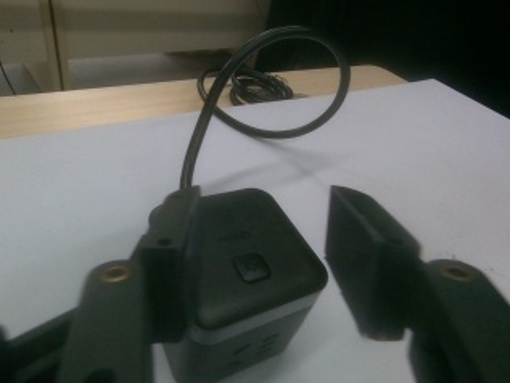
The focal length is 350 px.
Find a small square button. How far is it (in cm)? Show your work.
Location: (251, 266)
Opposite edges: (245, 254), (258, 280)
Span in the image = sqrt((258 - 245)**2 + (280 - 254)**2) = 29 px
Real span ~ 1.1 cm
Distance from the camera = focal length * real span / span in the image = 350 * 1.1 / 29 = 13.3 cm
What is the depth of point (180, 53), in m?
1.669
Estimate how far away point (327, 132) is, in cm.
33.9
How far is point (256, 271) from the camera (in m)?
0.129
